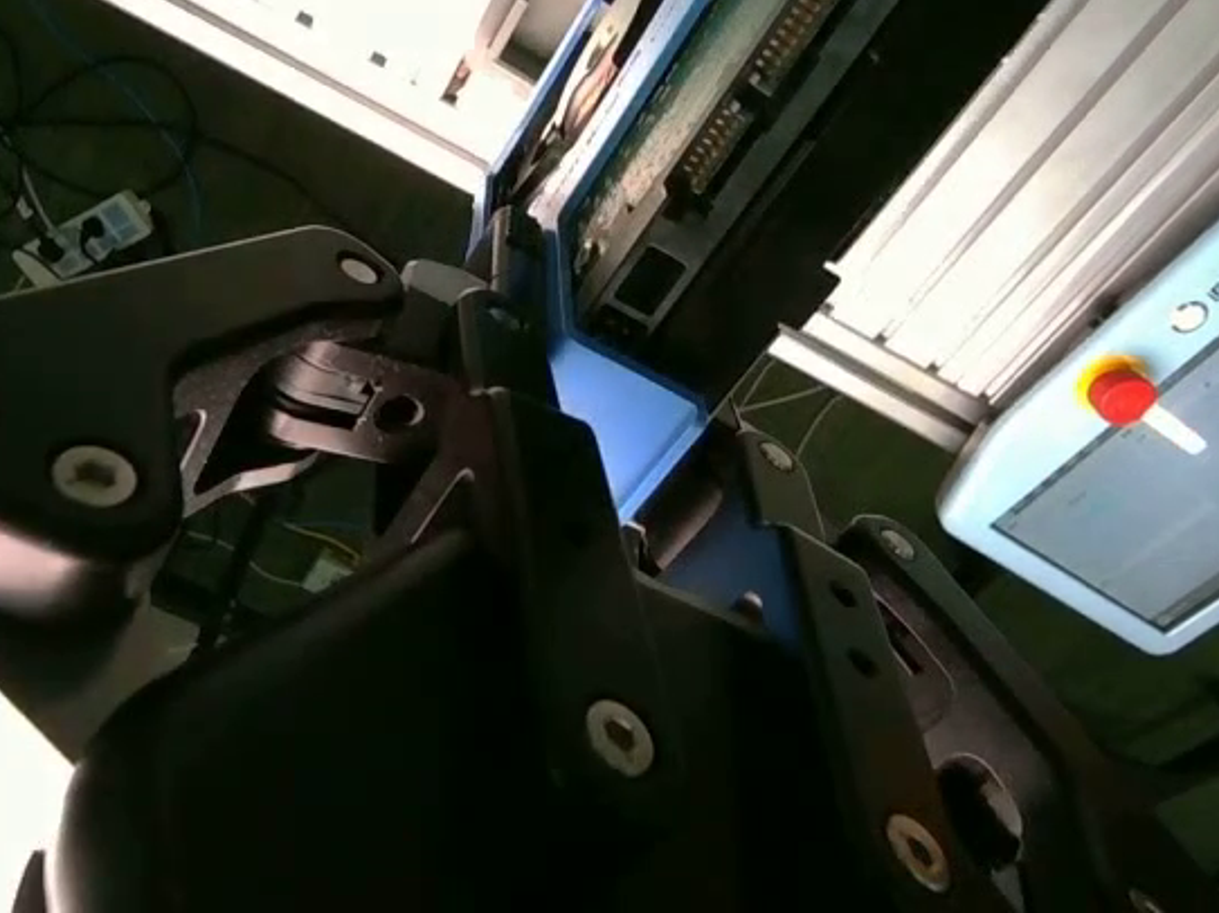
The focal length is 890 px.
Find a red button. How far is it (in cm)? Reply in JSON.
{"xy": [1123, 394], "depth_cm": 46.3}
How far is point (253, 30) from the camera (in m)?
0.438
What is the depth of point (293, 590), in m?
1.726
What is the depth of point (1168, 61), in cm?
43.0
